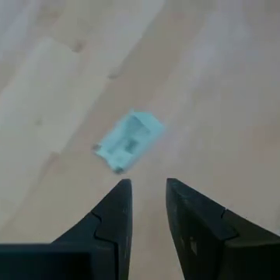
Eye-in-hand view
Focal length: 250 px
whats the distance gripper tips -> the sachet at 128,143
(Unit: m)
~0.12 m
